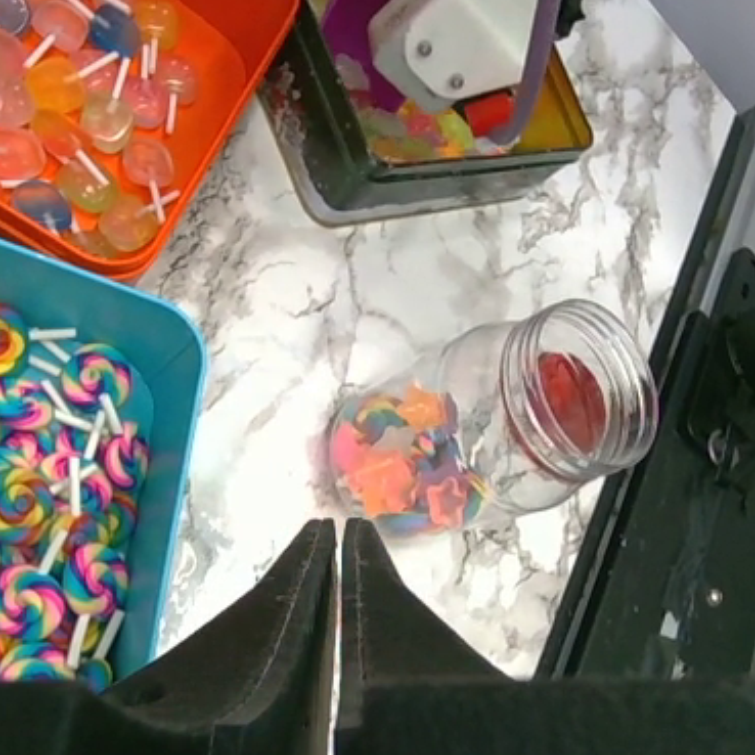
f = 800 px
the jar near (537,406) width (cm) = 6.7
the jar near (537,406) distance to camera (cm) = 25.9
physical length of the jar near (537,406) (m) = 0.135
